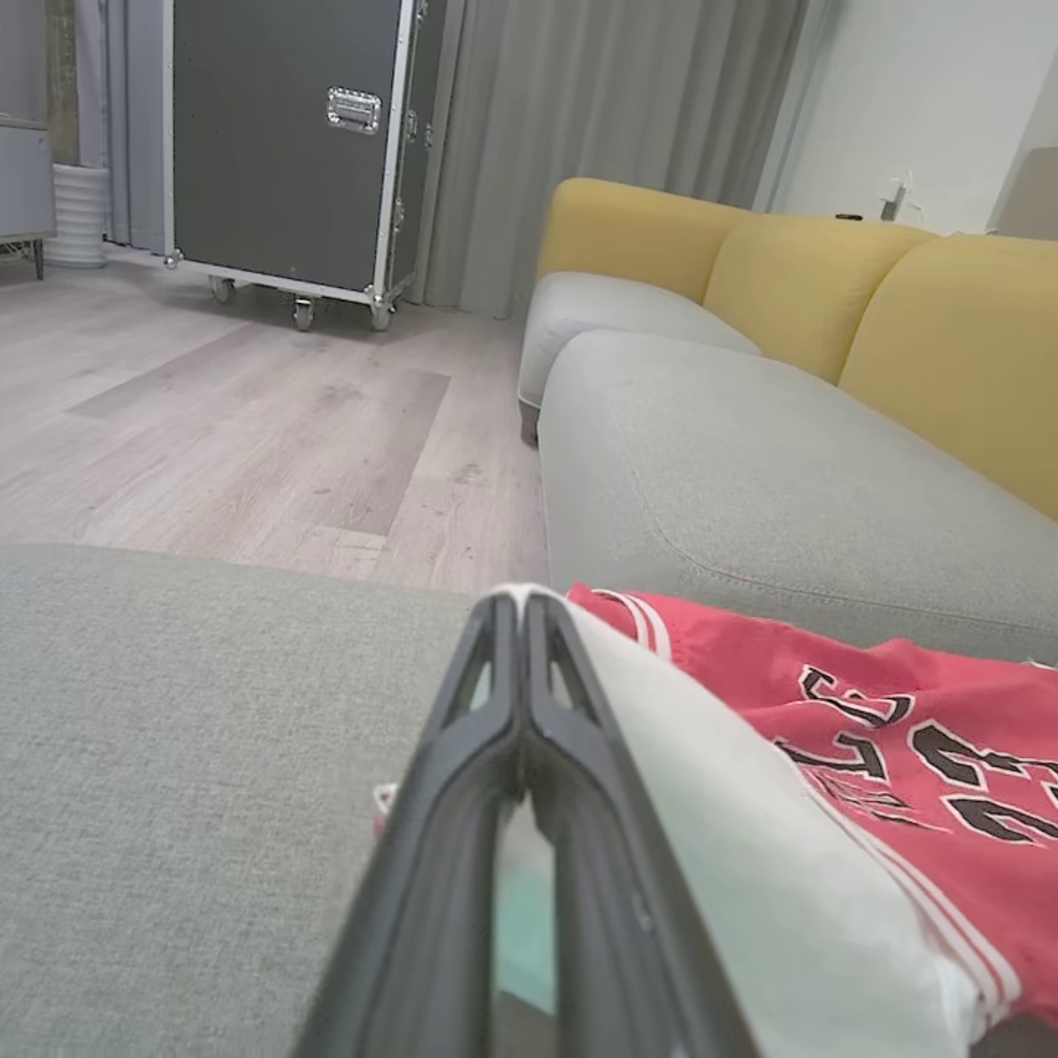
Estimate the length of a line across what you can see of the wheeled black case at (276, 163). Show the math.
Real span ≈ 73.2 cm
Edges: (172, 162), (407, 165)
Span in the image = √((407 − 172)² + (165 − 162)²) = 235 px
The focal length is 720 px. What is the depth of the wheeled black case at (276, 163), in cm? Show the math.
Depth = focal length × real span ÷ span in the image = 720 × 73.2 ÷ 235 = 224.3 cm
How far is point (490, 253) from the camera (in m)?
3.354
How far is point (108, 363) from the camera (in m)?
1.772
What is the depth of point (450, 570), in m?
1.165
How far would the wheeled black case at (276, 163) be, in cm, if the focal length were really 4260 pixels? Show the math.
Depth = focal length × real span ÷ span in the image = 4260 × 73.2 ÷ 235 = 1326.9 cm
